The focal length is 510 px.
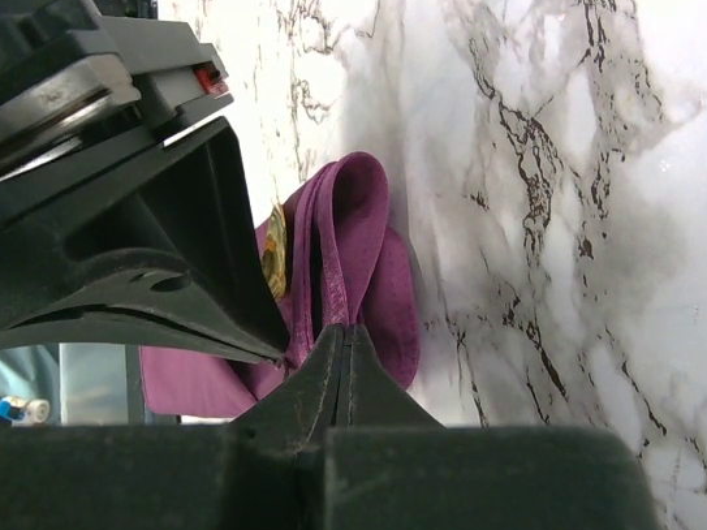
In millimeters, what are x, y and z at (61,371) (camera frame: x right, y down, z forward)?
(-460, 168, 811)

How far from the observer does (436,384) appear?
162 millimetres

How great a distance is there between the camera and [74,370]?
2.336 ft

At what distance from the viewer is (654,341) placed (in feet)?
0.358

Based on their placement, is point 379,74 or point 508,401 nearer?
point 508,401

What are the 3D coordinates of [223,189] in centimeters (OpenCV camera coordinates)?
(-4.0, -2.3, 15.8)

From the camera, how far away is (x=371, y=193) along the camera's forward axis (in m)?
0.171

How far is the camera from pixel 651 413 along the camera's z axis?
109 mm

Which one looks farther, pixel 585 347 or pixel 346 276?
pixel 346 276

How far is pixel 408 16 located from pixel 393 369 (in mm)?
118

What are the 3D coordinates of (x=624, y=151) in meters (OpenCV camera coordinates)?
(0.062, -0.026, 0.115)

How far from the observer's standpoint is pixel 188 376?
0.287 m

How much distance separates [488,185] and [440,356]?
0.180 feet

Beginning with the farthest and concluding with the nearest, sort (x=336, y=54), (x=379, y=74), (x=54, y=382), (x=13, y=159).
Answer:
(x=54, y=382), (x=336, y=54), (x=379, y=74), (x=13, y=159)

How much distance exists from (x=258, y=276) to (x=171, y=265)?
0.067m

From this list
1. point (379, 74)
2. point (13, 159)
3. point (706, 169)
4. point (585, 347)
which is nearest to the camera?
point (13, 159)

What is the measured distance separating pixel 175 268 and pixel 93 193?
0.025 m

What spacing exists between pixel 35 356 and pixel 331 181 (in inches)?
42.55

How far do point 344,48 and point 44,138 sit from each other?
15.2cm

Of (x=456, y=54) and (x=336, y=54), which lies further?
(x=336, y=54)

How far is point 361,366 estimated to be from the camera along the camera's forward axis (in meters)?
0.110

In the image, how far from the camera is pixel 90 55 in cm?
7.1

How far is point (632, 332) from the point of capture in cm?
11.3
